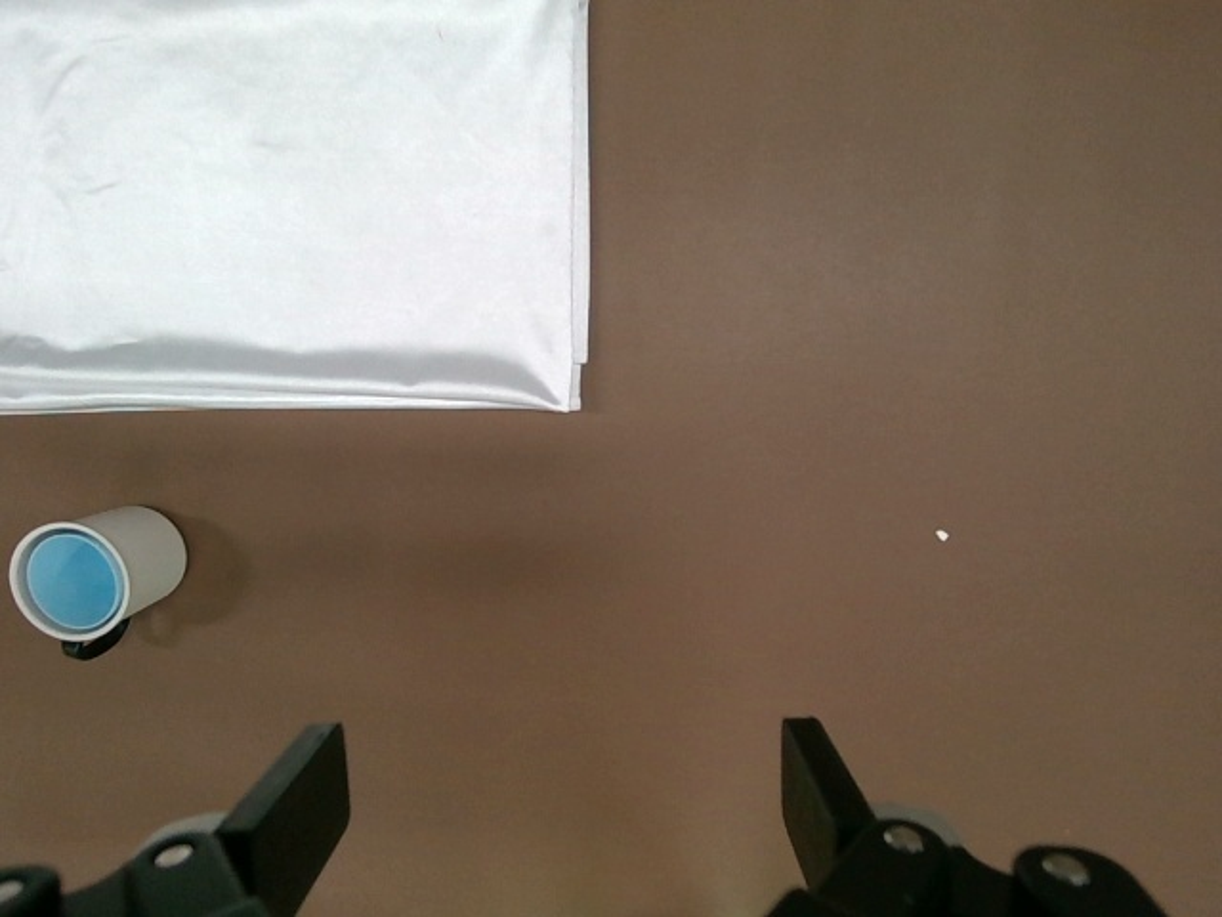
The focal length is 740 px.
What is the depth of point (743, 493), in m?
0.61
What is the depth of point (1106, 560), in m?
0.61
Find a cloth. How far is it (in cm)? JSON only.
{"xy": [273, 201], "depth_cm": 59.7}
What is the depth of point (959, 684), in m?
0.63
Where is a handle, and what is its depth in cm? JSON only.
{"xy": [83, 650], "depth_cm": 61.7}
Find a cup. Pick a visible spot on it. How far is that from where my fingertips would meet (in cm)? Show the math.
Where the fingertips would meet: at (566, 730), depth ~ 16.4 cm
Cup: at (83, 574), depth ~ 56.8 cm
Forward = object depth - fingertip depth = 56.8 - 16.4 = 40.4 cm
Right of the fingertips ~ -40.3 cm
Down from the fingertips ~ 2.8 cm
Total distance = sqrt(forward**2 + right**2 + down**2) = sqrt(40.4**2 + (-40.3)**2 + 2.8**2) = 57.1 cm
